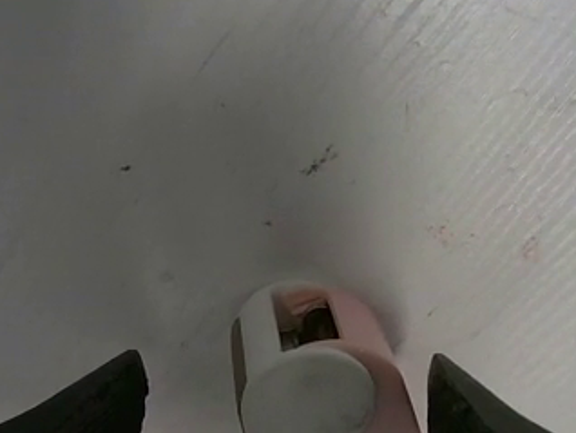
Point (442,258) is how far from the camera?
151 mm
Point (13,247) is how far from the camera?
141 mm
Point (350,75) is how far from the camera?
133 mm
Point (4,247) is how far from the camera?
141 mm
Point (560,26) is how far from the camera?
133 mm
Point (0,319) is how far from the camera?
147 mm
